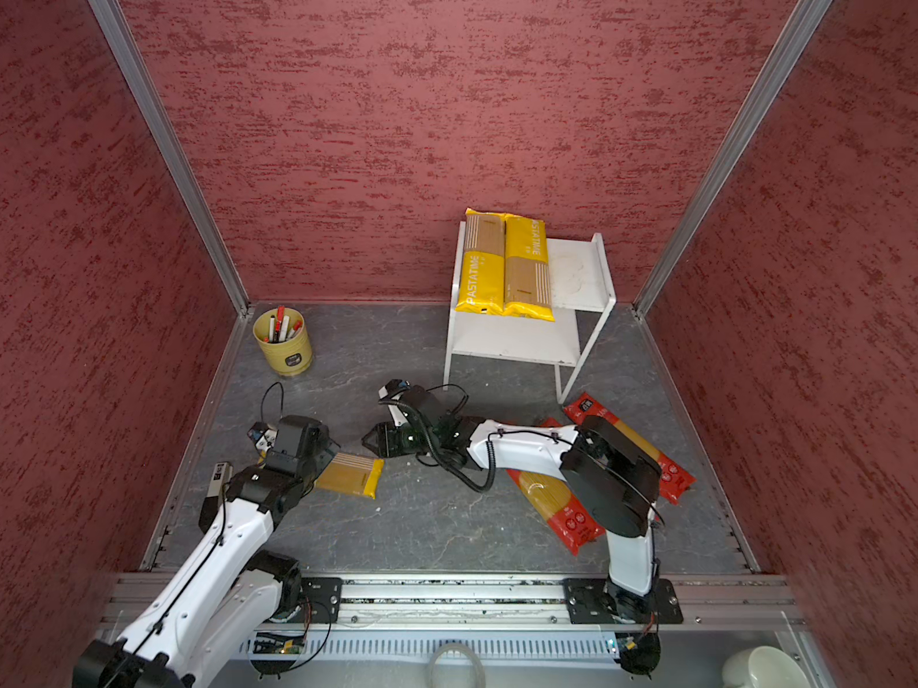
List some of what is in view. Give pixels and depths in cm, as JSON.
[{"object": "yellow chopstick holder cup", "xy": [282, 334], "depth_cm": 102.2}, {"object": "white cable loop", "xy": [459, 646], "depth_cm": 71.4}]
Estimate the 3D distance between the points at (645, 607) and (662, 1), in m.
0.997
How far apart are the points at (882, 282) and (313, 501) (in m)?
1.028
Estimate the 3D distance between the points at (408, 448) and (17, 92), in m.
0.778
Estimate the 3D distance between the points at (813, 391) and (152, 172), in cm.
132.3
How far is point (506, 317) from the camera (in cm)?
74.0
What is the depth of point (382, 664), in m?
0.697
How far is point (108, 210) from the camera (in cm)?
73.8
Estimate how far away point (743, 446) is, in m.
0.886
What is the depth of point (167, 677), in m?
0.386
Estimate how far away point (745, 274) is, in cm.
87.8
